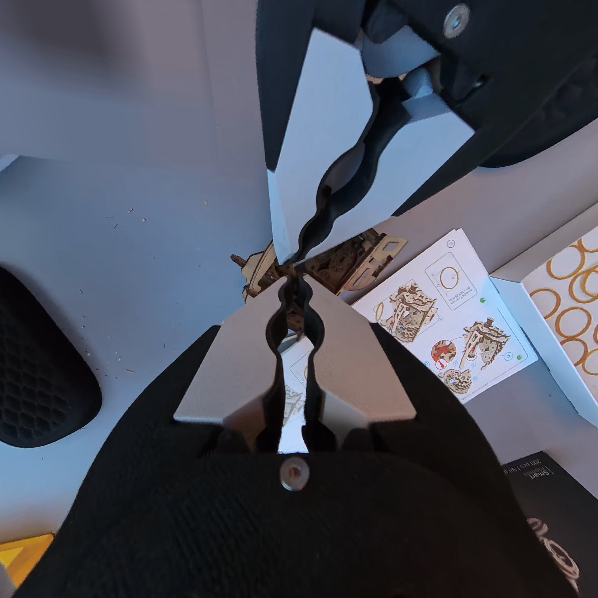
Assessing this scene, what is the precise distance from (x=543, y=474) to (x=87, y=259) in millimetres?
455

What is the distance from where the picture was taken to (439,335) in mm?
220

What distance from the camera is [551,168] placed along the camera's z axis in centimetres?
18.8

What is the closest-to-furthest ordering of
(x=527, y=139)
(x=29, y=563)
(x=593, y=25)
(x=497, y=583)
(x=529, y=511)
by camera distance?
(x=497, y=583) < (x=593, y=25) < (x=527, y=139) < (x=529, y=511) < (x=29, y=563)

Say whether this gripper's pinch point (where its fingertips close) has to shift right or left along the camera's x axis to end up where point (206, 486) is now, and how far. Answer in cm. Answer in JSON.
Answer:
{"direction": "left", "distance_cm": 1.6}

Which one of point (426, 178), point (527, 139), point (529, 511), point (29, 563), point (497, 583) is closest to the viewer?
point (497, 583)

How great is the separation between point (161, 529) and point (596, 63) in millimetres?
304

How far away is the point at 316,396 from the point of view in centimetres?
7.1

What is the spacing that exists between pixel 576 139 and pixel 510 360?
177 millimetres

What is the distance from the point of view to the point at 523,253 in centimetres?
20.1

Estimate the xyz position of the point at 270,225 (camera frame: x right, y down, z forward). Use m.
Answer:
(-0.024, -0.062, 0.209)

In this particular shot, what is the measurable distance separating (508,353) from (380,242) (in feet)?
0.587

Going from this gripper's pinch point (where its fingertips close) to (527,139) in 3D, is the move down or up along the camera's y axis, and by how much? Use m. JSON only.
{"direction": "up", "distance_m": 0.095}

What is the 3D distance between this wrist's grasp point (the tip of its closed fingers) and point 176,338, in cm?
15.1

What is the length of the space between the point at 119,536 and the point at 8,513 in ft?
1.520

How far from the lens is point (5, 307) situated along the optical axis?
217 mm

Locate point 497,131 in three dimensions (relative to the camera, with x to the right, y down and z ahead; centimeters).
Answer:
(6.7, -5.7, 8.5)

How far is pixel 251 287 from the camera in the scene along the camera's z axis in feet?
0.529

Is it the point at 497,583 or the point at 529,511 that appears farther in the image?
the point at 529,511

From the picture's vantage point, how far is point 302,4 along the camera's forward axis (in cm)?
6.0

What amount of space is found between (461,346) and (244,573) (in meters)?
0.238

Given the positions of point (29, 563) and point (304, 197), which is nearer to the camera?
point (304, 197)

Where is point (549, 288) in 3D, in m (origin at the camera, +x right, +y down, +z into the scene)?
(0.208, -0.009, 0.209)

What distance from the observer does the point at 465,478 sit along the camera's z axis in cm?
5.3

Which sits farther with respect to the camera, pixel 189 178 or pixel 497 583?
pixel 189 178

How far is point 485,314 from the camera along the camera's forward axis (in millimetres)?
215

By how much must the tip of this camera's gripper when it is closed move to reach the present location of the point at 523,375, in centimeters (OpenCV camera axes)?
(20.7, 8.3, 7.6)
